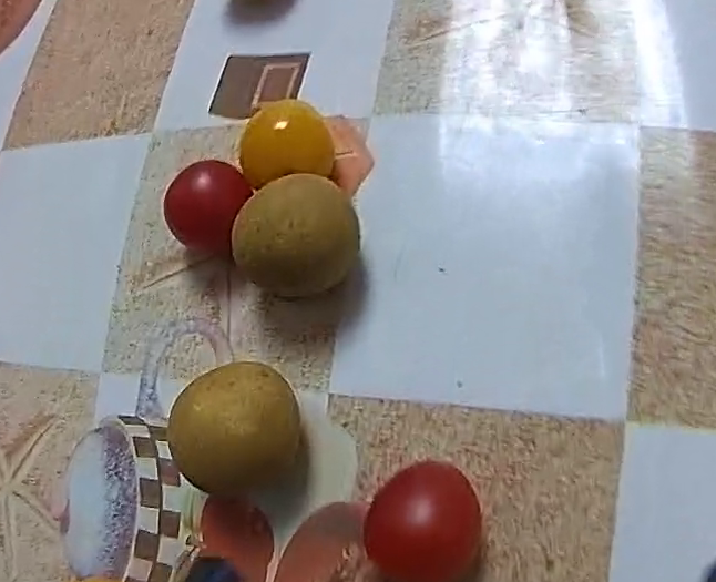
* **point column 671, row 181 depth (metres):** 0.14
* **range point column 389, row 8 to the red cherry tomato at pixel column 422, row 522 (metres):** 0.13
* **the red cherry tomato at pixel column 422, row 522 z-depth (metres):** 0.12
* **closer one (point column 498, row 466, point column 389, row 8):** point column 498, row 466
